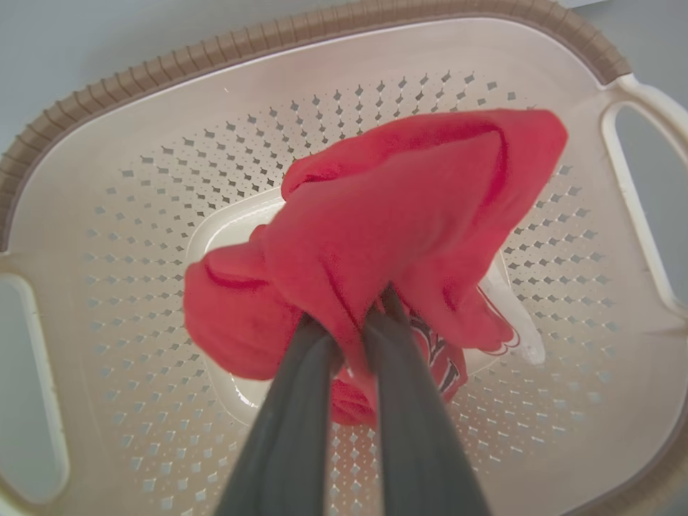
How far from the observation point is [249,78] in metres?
0.171

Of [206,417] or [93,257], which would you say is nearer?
[93,257]

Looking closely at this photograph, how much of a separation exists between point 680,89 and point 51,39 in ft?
1.551

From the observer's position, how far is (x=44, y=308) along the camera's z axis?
172mm

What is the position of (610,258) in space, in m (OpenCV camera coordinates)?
(0.138, 0.000, 0.173)

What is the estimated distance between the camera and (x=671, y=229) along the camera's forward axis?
0.283m

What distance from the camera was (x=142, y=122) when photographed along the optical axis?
17.7 cm

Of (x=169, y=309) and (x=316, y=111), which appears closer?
(x=316, y=111)

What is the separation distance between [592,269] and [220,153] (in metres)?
0.229

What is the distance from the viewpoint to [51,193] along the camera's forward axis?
0.572 feet

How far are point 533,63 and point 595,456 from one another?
0.623 ft

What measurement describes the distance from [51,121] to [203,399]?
20.2cm

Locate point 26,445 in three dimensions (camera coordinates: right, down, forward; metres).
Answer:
(-0.272, 0.161, 0.304)

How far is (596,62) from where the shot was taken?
5.75 inches

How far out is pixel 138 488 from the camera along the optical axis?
0.612ft

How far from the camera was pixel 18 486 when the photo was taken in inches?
5.47

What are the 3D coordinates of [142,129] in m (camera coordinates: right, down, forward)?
(-0.103, -0.066, 0.181)

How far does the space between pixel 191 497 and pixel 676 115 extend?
0.984 ft

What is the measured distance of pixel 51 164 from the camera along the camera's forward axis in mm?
169

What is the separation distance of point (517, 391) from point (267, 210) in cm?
22.4

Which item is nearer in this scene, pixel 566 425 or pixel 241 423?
pixel 566 425
